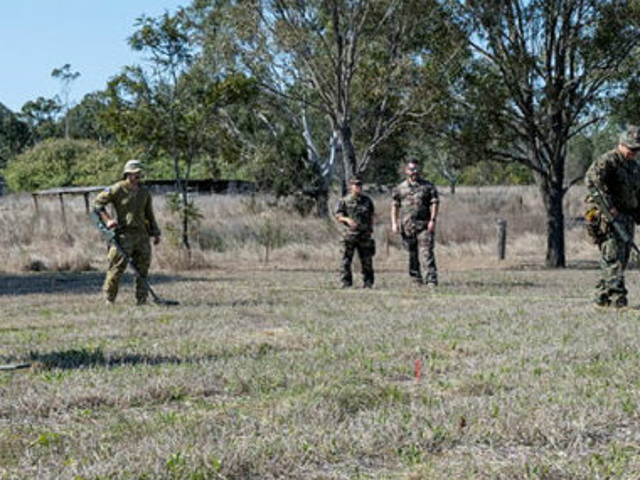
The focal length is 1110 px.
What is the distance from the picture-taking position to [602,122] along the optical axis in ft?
91.2

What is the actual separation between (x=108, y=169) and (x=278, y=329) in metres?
49.3

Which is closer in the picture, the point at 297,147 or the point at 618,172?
the point at 618,172

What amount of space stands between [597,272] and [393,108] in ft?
22.3

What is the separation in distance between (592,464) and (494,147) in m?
23.0

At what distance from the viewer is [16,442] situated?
5.55 m

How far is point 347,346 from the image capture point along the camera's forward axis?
9267mm

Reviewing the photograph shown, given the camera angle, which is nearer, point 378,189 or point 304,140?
point 304,140

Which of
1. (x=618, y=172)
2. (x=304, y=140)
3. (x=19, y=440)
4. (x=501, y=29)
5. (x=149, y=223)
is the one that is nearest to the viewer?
(x=19, y=440)

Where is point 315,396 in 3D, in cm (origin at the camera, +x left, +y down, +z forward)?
(3, 94, 667)

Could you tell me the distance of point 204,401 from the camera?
6751 millimetres

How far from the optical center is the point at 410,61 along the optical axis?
88.8 feet

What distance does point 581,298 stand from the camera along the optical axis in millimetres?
14180

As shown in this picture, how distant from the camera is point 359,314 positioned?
12.2 metres

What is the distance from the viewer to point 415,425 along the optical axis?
5795 mm

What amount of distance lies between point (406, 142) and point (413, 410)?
1196 inches

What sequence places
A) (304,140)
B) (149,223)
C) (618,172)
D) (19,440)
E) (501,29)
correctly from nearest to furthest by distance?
(19,440) → (618,172) → (149,223) → (501,29) → (304,140)

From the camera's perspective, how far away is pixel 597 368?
25.3ft

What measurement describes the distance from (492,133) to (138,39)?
9066mm

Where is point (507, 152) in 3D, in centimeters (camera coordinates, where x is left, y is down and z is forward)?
(-463, -217, 2757)

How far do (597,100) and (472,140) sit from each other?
3190mm

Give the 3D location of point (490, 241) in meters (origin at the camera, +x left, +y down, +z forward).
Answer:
(-4.87, 0.05, 31.84)
